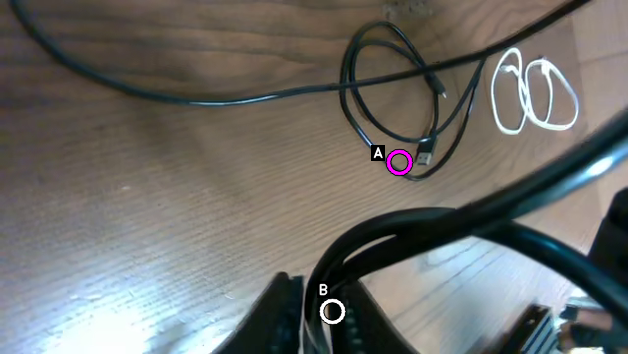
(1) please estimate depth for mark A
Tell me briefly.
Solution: Roughly 32cm.
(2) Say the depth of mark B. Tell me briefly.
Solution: About 7cm from the camera.
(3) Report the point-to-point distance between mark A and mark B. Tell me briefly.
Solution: Best guess: 26cm.
